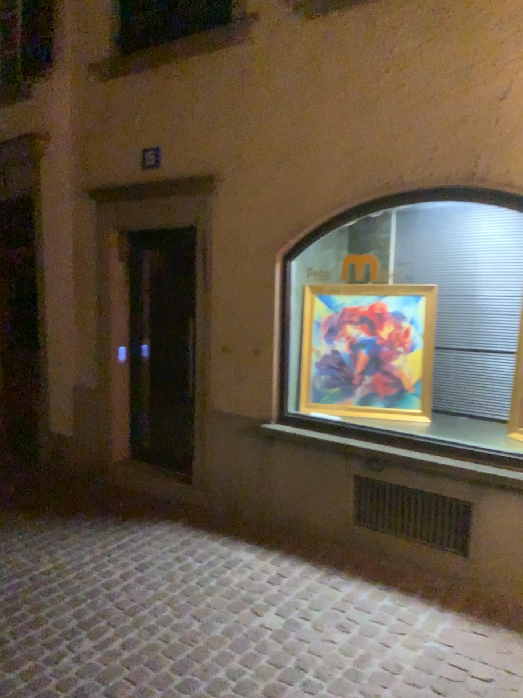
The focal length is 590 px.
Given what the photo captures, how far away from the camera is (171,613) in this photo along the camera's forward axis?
2.91 metres

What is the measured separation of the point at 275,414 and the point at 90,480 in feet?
6.10

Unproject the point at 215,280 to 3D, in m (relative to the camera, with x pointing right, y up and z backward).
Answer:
(-0.32, 0.42, -4.09)

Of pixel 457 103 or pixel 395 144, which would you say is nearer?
pixel 457 103

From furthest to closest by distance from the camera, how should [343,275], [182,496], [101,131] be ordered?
[101,131], [182,496], [343,275]

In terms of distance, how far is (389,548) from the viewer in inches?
135

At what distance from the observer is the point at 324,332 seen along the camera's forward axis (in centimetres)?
409

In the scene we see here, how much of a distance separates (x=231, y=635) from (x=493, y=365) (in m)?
2.39

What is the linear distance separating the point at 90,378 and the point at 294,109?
2.72 metres

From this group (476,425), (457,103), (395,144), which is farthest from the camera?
(476,425)

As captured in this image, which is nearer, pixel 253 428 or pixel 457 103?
pixel 457 103

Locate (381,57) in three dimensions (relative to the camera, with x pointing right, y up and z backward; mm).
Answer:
(678, 1592, -3283)

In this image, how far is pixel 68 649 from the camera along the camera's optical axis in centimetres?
268

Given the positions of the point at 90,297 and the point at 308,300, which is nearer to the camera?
the point at 308,300

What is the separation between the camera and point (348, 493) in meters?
3.63

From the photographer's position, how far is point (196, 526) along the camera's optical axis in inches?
157

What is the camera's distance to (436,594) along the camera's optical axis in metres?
3.04

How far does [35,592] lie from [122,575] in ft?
1.52

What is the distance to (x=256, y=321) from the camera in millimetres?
3916

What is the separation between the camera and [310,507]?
376 cm

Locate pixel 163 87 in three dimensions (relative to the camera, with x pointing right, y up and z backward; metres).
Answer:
(-0.71, 1.85, -4.27)

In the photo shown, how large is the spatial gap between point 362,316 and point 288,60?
1704mm

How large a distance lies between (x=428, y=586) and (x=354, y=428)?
992mm
